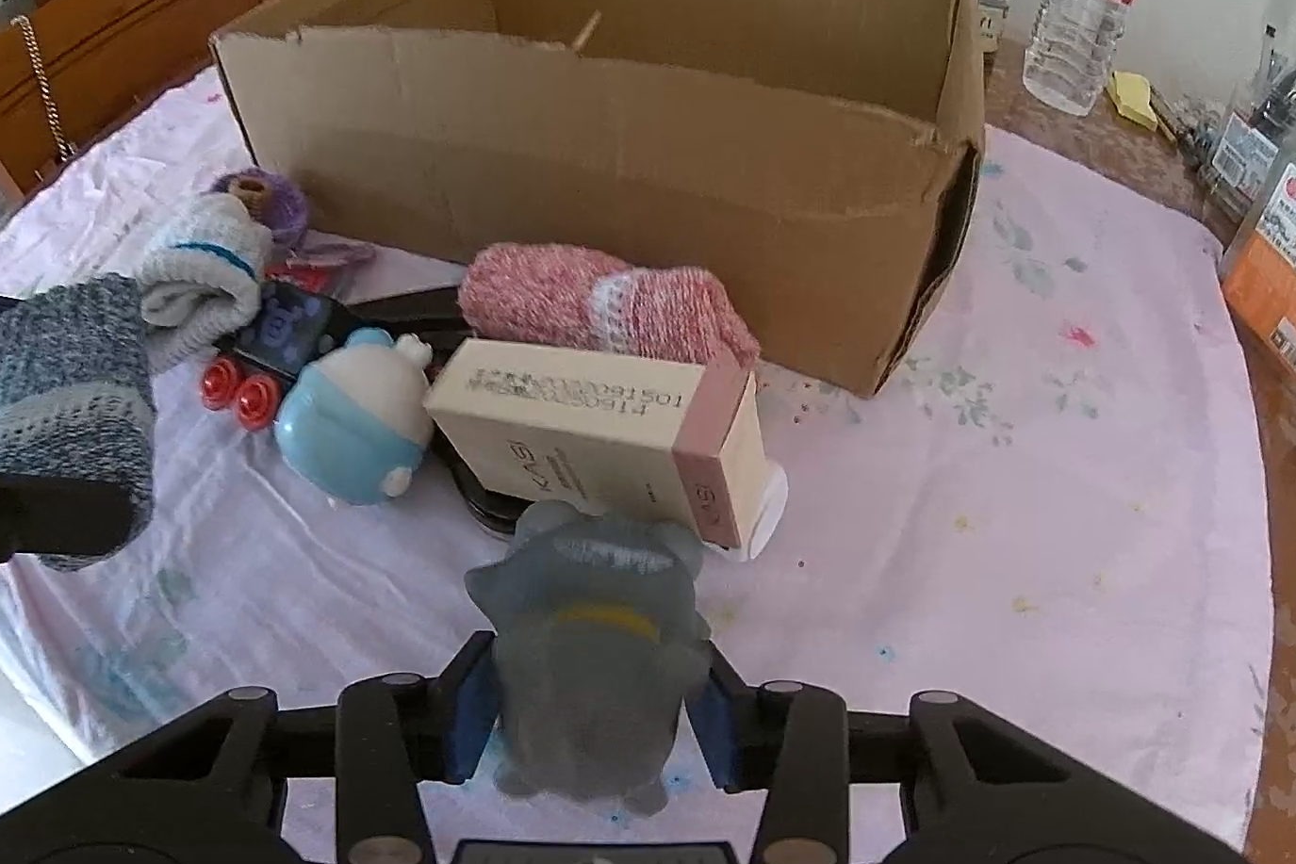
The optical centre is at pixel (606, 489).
Estimate where the toy train is relative to the camera in 3D, returning x, y, z in metres with axes x right, y down, z forward. Answer: (-0.105, -0.042, 0.209)
Using the camera axes x right, y down, z forward, what are the x, y, z coordinates of the grey shark toy in metres? Answer: (-0.001, 0.025, 0.121)
